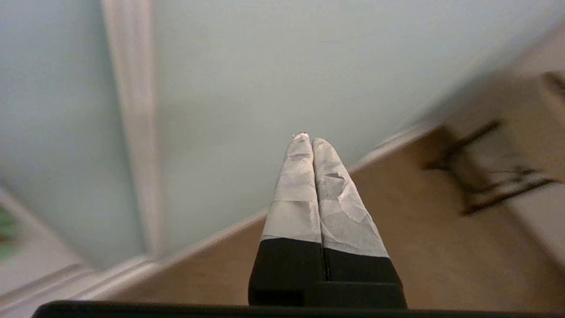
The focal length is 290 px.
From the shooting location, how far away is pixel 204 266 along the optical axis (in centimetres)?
90.1

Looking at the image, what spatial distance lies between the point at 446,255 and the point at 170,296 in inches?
45.67

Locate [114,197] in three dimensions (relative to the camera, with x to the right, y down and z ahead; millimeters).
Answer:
(-256, 57, 425)

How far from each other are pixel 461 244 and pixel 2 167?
153.6 centimetres

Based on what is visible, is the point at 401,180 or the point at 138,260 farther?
the point at 401,180

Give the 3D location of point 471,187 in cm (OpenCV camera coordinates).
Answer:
(96.7, 14.3, 146.2)

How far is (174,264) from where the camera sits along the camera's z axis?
86.3cm

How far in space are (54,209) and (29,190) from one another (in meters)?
0.06

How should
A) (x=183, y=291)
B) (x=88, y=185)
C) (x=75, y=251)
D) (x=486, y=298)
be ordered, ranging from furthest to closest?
(x=486, y=298), (x=183, y=291), (x=75, y=251), (x=88, y=185)

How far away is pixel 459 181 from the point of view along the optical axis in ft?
4.89

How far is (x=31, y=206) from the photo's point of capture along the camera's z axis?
0.34 metres

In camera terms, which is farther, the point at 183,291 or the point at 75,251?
the point at 183,291

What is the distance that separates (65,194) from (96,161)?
66mm

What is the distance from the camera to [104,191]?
396 millimetres

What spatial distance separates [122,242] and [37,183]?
303mm

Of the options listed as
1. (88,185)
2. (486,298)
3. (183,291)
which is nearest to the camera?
(88,185)

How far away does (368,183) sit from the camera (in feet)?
4.47

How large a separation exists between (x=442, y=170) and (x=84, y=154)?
1636mm

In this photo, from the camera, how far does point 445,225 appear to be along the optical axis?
1.33 metres

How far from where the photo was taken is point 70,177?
33.4cm

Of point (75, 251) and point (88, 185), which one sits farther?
point (75, 251)

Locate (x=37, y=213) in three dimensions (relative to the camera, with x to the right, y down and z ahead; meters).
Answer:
(-0.311, 0.067, 0.353)

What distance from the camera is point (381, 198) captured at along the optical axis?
1334mm
